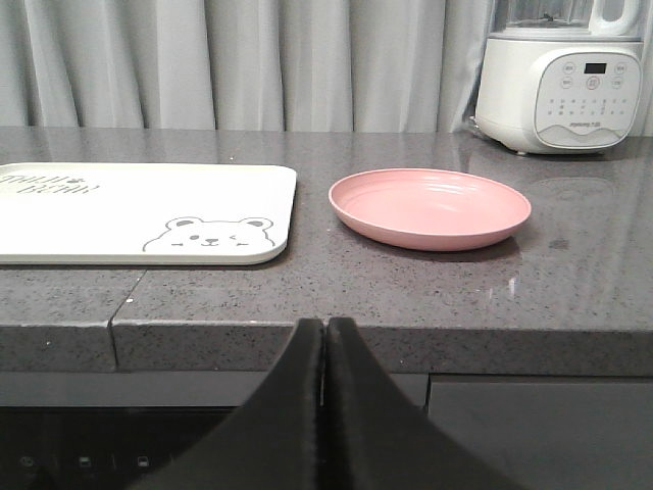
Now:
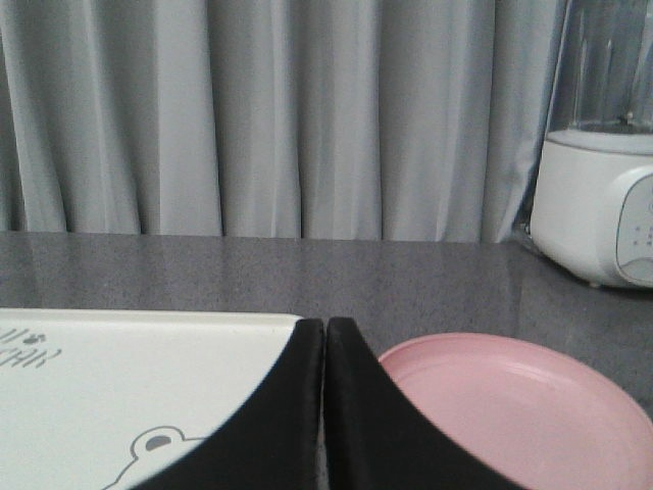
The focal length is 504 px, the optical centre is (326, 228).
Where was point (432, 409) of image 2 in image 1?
[379, 208]
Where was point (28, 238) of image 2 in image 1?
[44, 130]
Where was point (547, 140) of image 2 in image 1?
[488, 38]
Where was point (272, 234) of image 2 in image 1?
[259, 128]
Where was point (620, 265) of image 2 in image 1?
[538, 131]
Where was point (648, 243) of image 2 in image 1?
[560, 113]
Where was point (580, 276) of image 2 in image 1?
[509, 146]
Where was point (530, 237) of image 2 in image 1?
[475, 125]
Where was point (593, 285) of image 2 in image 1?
[520, 153]
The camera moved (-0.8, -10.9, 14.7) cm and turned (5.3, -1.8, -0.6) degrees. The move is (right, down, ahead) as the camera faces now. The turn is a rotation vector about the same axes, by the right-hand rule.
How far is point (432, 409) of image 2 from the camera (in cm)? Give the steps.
In image 1: (379, 208)
Lens distortion: small
With the camera's turn undone = (379, 208) rotated by (-5.3, 1.8, 0.6) degrees = (395, 255)
Parallax in y = 255 - 409 = -154 px
Pixels from centre = 255 - 228 = 27 px
Depth = (focal length · move down - pixels from centre · move ahead) / parallax = (504 · (-10.9) - 27 · 14.7) / (-154) = (-5493.6 - 396.9) / (-154) = -5890.5 / (-154) = 38.2 cm
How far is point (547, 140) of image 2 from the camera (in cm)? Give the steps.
In image 1: (488, 38)
Lens distortion: small
With the camera's turn undone = (488, 38) rotated by (-5.3, 1.8, 0.6) degrees = (502, 90)
Parallax in y = 90 - 140 = -50 px
Pixels from centre = 90 - 228 = -138 px
Depth = (focal length · move down - pixels from centre · move ahead) / parallax = (504 · (-10.9) - (-138) · 14.7) / (-50) = (-5493.6 - (-2028.6)) / (-50) = -3465 / (-50) = 69.3 cm
